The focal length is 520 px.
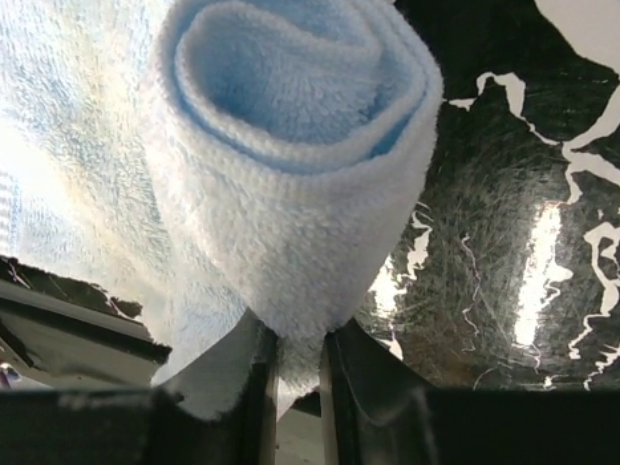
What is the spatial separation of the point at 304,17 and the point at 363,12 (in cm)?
1.2

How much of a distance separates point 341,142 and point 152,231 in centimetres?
9.9

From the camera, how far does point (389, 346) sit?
0.677ft

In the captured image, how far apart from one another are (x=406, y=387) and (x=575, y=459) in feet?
0.159

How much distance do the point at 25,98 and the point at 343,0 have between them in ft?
0.375

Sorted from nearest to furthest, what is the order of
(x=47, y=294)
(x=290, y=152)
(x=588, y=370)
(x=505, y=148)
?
(x=290, y=152), (x=505, y=148), (x=588, y=370), (x=47, y=294)

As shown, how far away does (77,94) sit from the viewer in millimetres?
159

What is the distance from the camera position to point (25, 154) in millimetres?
179

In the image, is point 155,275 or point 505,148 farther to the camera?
point 155,275

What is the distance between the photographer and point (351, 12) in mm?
102

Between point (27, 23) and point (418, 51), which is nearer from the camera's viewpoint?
point (418, 51)

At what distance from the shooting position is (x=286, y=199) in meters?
0.099

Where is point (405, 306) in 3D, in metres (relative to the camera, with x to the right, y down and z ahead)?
(0.034, 0.026, 0.184)

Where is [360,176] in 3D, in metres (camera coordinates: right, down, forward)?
(0.010, -0.011, 0.099)

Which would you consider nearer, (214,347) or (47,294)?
(214,347)

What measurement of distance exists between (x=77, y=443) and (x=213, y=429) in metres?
0.013

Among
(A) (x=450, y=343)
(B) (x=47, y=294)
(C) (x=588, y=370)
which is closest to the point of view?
(C) (x=588, y=370)

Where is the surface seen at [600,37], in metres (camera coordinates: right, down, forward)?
(0.057, -0.038, 0.101)

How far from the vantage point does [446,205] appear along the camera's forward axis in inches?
5.72

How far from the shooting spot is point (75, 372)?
0.406 meters

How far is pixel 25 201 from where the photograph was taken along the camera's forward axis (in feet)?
0.648

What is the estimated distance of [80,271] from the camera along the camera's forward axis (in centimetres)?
20.8

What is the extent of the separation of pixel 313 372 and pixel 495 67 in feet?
0.267
